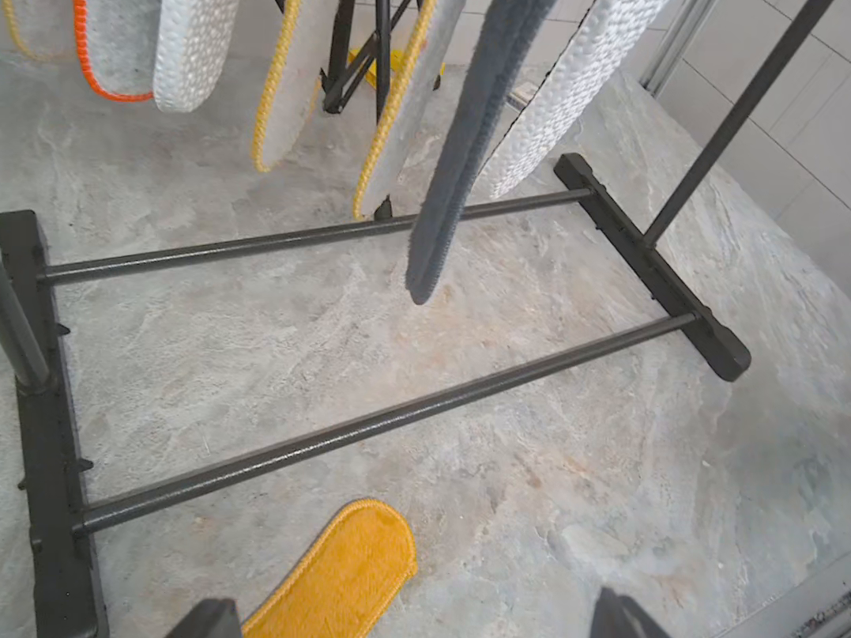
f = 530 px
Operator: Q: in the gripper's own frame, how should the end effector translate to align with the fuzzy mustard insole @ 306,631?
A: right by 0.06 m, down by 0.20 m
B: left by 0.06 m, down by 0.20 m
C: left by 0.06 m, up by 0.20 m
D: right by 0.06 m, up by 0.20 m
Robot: B
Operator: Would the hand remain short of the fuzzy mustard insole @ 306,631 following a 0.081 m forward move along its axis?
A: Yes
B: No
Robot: A
